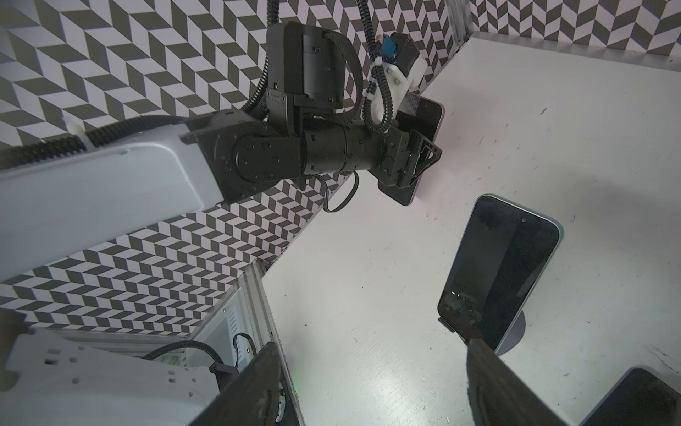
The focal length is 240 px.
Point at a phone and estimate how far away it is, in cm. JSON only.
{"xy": [511, 238], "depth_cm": 20.2}
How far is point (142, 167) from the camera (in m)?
0.144
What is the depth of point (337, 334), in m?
0.408
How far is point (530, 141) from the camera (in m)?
0.362
